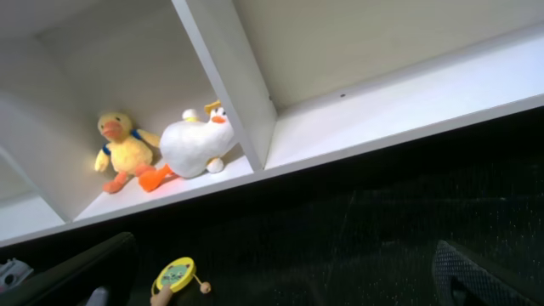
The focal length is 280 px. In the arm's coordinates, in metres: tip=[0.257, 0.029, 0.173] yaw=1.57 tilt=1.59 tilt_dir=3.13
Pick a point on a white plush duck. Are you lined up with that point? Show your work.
White plush duck: at (197, 141)
Going straight down, the gripper lands: below the picture
Error right in the picture ~ -0.114 m
Error up in the picture ~ 0.246 m
Picture right, in the arm's axes = (cos(yaw), sin(yaw)) = (cos(1.57), sin(1.57)) = (0.001, 1.000)
Picture up, in the arm's axes = (-sin(yaw), cos(yaw)) = (-1.000, 0.001)
Move = error right * picture right + error up * picture up = -0.114 * (0.001, 1.000) + 0.246 * (-1.000, 0.001) = (-0.246, -0.114) m
Target = tip + move = (0.257, 0.029) + (-0.246, -0.114) = (0.011, -0.085) m
Distance to move = sqrt((-0.246)**2 + (-0.114)**2) = 0.271 m
Lined up (within 0.02 m)? 0.271 >= 0.02, so no
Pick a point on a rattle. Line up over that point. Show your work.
Rattle: at (176, 275)
Going straight down, the gripper lands: below the picture
Error right in the picture ~ -0.189 m
Error up in the picture ~ 0.162 m
Picture right, in the arm's axes = (cos(yaw), sin(yaw)) = (cos(1.57), sin(1.57)) = (0.001, 1.000)
Picture up, in the arm's axes = (-sin(yaw), cos(yaw)) = (-1.000, 0.001)
Move = error right * picture right + error up * picture up = -0.189 * (0.001, 1.000) + 0.162 * (-1.000, 0.001) = (-0.162, -0.189) m
Target = tip + move = (0.257, 0.029) + (-0.162, -0.189) = (0.095, -0.160) m
Distance to move = sqrt((-0.162)**2 + (-0.189)**2) = 0.249 m
Lined up before the move (within 0.02 m)? 0.249 >= 0.02, so no
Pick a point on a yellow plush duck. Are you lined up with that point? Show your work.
Yellow plush duck: at (131, 154)
Going straight down, the gripper lands: below the picture
Error right in the picture ~ -0.263 m
Error up in the picture ~ 0.328 m
Picture right, in the arm's axes = (cos(yaw), sin(yaw)) = (cos(1.57), sin(1.57)) = (0.001, 1.000)
Picture up, in the arm's axes = (-sin(yaw), cos(yaw)) = (-1.000, 0.001)
Move = error right * picture right + error up * picture up = -0.263 * (0.001, 1.000) + 0.328 * (-1.000, 0.001) = (-0.328, -0.263) m
Target = tip + move = (0.257, 0.029) + (-0.328, -0.263) = (-0.071, -0.234) m
Distance to move = sqrt((-0.328)**2 + (-0.263)**2) = 0.420 m
Lined up (within 0.02 m)? 0.420 >= 0.02, so no
